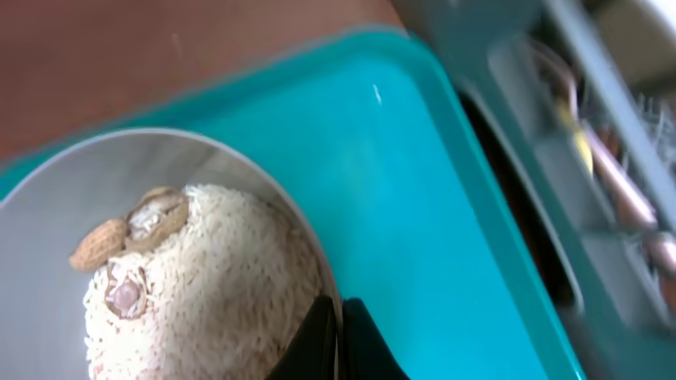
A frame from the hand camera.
Question: Hey, how wide's the shell seen at [101, 244], in inches? Return JSON.
Answer: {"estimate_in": 0.4}

